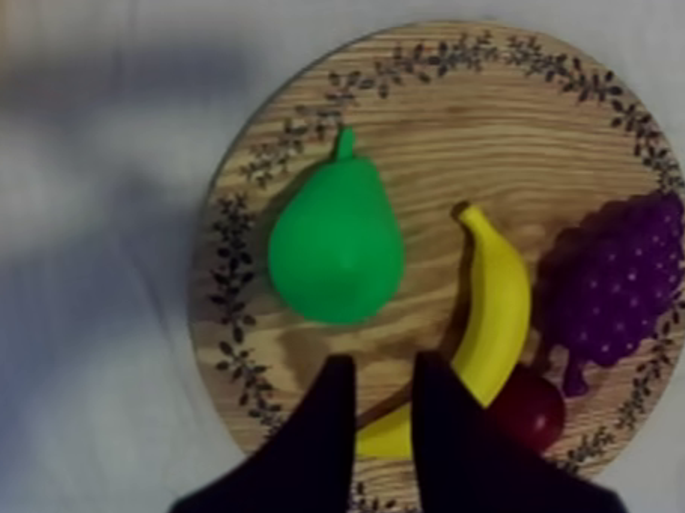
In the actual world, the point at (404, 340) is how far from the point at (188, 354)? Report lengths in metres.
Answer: 0.128 m
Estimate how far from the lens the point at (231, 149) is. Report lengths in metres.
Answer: 0.317 m
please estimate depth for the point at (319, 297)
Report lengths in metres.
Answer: 0.287 m
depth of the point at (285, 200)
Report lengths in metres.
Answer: 0.318 m
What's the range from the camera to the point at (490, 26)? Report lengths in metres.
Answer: 0.310 m
